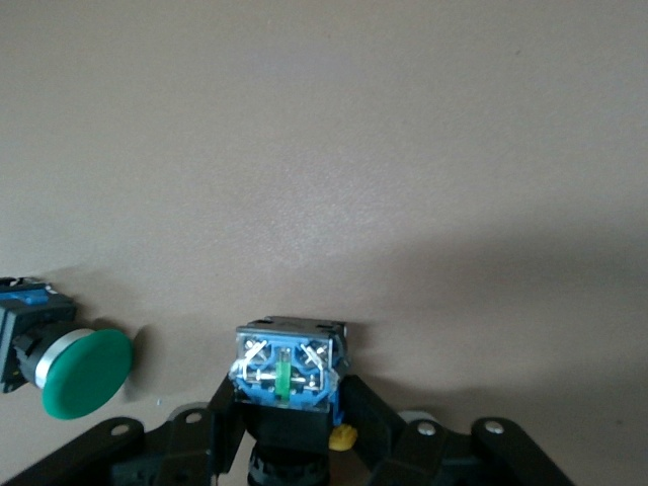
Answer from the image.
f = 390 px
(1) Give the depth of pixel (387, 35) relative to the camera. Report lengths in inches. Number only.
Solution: 5.8
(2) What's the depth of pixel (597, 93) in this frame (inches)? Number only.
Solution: 5.0
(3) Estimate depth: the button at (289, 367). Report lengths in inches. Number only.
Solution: 4.9
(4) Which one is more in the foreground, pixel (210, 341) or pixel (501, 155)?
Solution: pixel (501, 155)
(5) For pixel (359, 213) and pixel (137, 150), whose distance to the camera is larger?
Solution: pixel (137, 150)
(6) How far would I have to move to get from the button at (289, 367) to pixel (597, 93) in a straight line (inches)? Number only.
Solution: 5.3
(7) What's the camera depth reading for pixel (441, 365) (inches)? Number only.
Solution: 5.6
